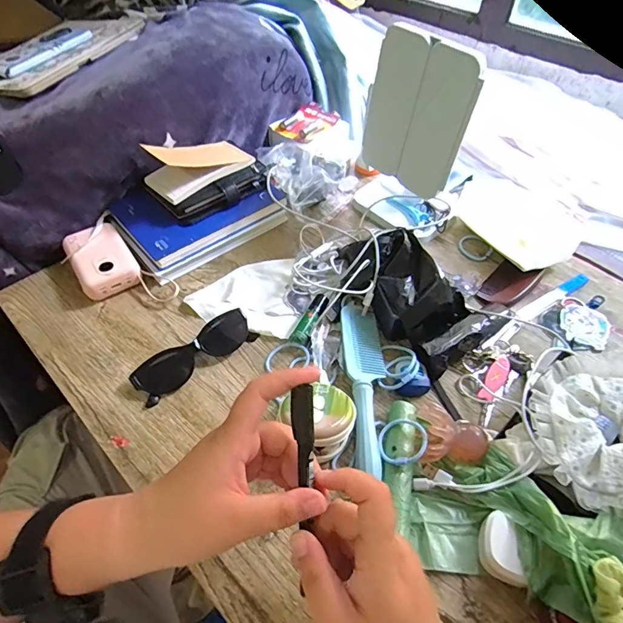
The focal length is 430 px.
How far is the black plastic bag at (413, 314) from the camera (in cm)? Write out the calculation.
Edges: (359, 240), (457, 361)
Physical size ≈ 18.5 cm
Size in the image = √((457 − 359)² + (361 − 240)²) = 156 px
Depth = focal length × physical size / size in the image = 430 × 18.5 / 156 = 51.0 cm
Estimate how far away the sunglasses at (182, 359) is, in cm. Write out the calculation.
Edges: (137, 390), (246, 319)
Physical size ≈ 14.5 cm
Size in the image = √((246 − 137)² + (390 − 319)²) = 130 px
Depth = focal length × physical size / size in the image = 430 × 14.5 / 130 = 48.0 cm
